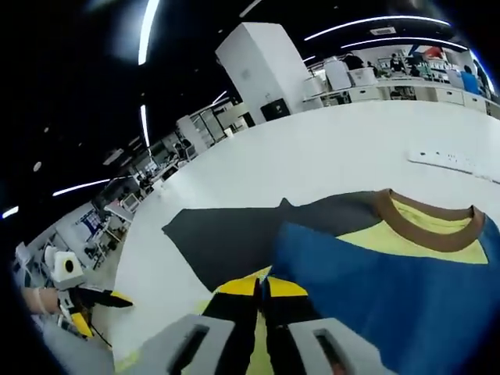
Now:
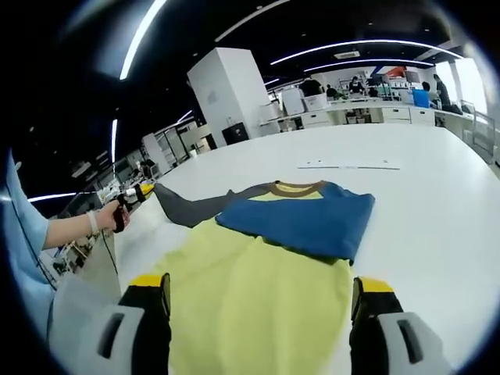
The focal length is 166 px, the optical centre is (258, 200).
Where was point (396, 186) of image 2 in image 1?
out of view
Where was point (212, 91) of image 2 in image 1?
[246, 67]
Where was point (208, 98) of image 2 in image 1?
[241, 75]
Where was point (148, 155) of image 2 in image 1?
[185, 137]
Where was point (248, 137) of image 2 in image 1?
[289, 113]
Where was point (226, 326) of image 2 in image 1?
out of view
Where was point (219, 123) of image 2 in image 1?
[256, 100]
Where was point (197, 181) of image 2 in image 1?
[227, 170]
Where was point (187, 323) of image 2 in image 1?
out of view
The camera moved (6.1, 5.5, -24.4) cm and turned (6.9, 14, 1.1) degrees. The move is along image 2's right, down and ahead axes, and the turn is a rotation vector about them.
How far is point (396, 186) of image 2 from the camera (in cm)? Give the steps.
Match in image 1: out of view, so can't triangulate
Estimated depth ≈ 24.2 cm
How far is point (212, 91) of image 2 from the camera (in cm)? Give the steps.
Match in image 1: (246, 67)
Lens distortion: too large to triangulate
Estimated depth ≈ 243.1 cm
